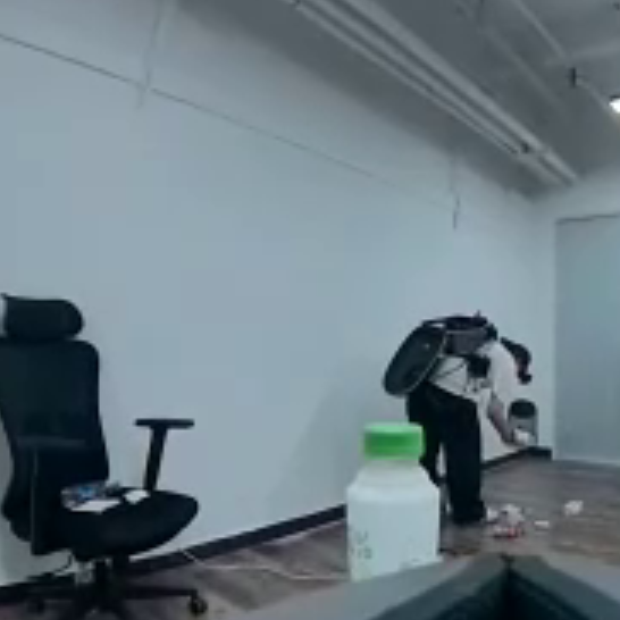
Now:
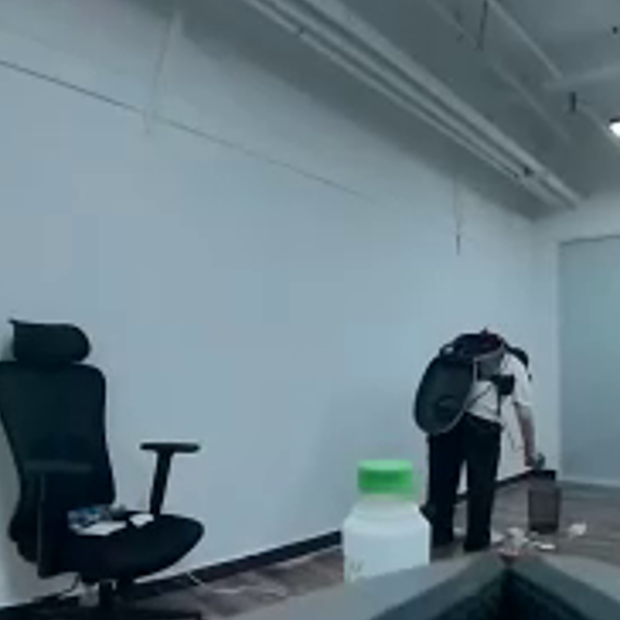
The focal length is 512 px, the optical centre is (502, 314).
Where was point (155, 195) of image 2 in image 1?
[148, 168]
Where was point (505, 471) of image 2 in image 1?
[492, 451]
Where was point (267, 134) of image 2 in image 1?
[262, 107]
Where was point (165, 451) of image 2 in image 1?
[159, 427]
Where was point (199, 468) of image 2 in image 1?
[193, 443]
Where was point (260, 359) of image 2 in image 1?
[255, 334]
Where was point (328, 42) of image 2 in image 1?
[325, 13]
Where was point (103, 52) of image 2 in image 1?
[96, 23]
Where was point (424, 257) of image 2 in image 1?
[420, 233]
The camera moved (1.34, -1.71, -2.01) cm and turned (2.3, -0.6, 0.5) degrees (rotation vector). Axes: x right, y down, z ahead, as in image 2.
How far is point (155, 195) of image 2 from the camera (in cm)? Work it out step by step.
Match in image 1: (148, 168)
Lens distortion: too large to triangulate
Depth ≈ 199.2 cm
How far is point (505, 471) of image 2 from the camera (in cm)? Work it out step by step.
Match in image 1: (492, 451)
Lens distortion: small
With the camera's turn undone = (492, 451) rotated by (-2.3, 0.6, -0.5) degrees = (499, 473)
Parallax in x = 499 - 505 = -6 px, too small to triangulate
Depth ≈ 442.4 cm
